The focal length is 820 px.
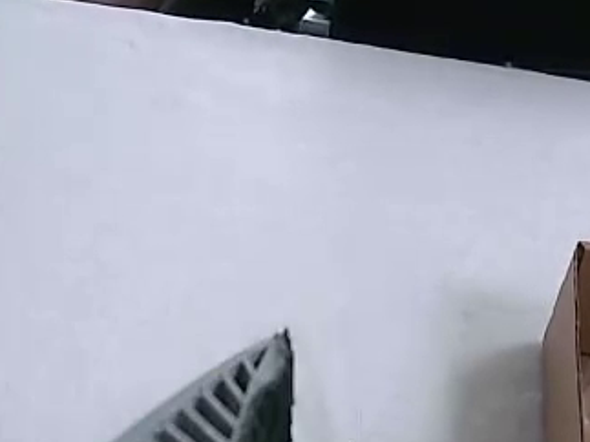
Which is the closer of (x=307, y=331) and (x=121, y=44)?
(x=307, y=331)

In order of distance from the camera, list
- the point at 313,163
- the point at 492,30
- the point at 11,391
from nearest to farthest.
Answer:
the point at 11,391 → the point at 313,163 → the point at 492,30

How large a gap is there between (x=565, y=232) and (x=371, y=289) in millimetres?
117

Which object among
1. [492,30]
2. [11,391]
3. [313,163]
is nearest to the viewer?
[11,391]

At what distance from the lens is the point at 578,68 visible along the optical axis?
0.716 metres

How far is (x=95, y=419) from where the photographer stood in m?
0.340

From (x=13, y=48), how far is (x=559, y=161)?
0.361 m

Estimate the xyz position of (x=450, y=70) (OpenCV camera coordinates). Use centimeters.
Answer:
(10.7, -10.4, 55.7)

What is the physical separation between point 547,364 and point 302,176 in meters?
0.175

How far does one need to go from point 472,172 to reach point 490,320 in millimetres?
115

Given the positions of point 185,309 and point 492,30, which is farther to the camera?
point 492,30

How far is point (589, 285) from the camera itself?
1.135ft

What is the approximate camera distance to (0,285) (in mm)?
394

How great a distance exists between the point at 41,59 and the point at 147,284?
0.224 m

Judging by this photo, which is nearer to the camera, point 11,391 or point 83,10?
point 11,391

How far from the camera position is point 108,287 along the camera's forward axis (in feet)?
1.296

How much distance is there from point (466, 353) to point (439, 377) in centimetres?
2.0

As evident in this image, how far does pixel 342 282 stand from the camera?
0.403 metres

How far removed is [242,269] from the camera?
40.7 centimetres

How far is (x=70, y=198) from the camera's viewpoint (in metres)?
0.444

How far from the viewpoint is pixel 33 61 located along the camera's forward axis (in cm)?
54.7

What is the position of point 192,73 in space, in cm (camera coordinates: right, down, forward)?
(-6.7, -9.6, 54.3)

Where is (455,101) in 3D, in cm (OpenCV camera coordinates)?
(10.5, -7.8, 52.9)
